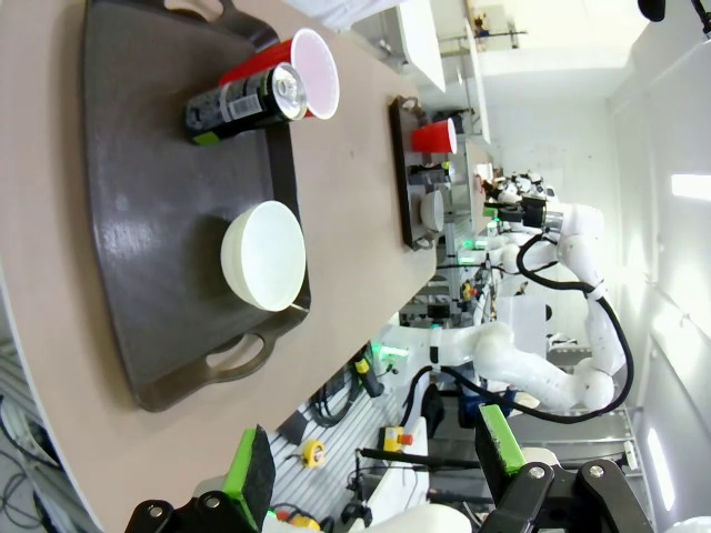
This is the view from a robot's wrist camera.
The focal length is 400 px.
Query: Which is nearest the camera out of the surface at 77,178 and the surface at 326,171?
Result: surface at 77,178
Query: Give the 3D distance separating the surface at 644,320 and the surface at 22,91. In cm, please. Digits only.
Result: 477.3
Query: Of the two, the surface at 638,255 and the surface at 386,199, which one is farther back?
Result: surface at 638,255
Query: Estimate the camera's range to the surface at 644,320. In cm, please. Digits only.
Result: 346.7
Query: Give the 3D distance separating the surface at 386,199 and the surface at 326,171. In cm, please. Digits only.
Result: 27.0
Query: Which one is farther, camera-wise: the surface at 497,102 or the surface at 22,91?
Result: surface at 497,102
